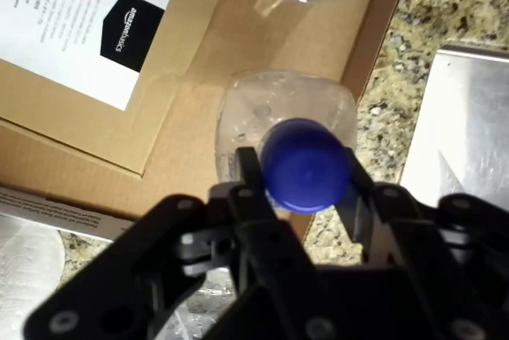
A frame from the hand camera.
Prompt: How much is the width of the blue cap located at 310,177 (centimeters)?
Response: about 3.3 centimeters

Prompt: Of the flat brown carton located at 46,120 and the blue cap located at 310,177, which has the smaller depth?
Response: the blue cap

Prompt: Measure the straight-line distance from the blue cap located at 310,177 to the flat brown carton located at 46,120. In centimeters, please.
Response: about 28.2 centimeters

